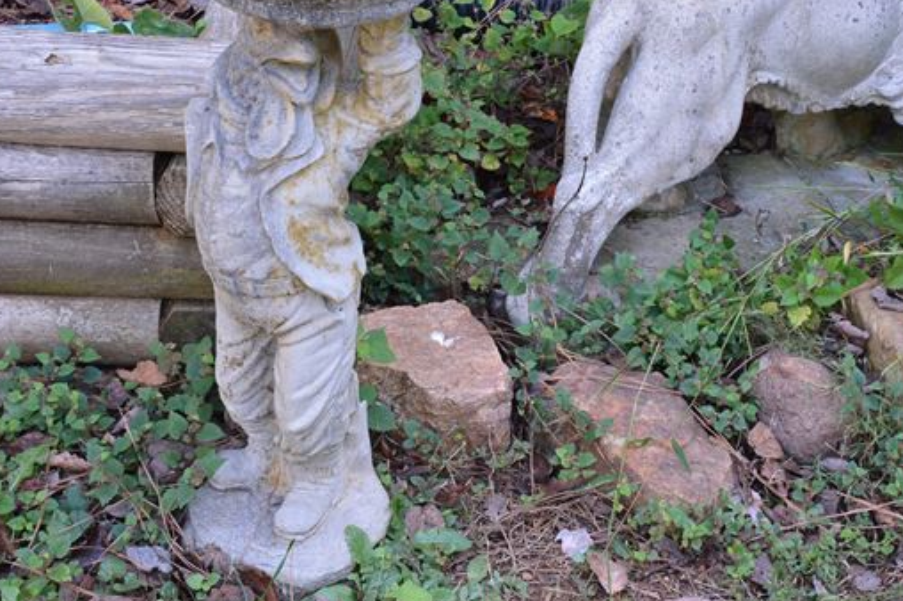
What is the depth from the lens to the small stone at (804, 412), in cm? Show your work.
Opposite edges: (799, 355), (800, 461)
Real span across the line of sight ~ 23.1 cm
Span in pixels = sqrt((800 - 799)**2 + (461 - 355)**2) = 106 px
Focal length ~ 1520 px
Depth = focal length * real span / span in pixels = 1520 * 23.1 / 106 = 331.2 cm
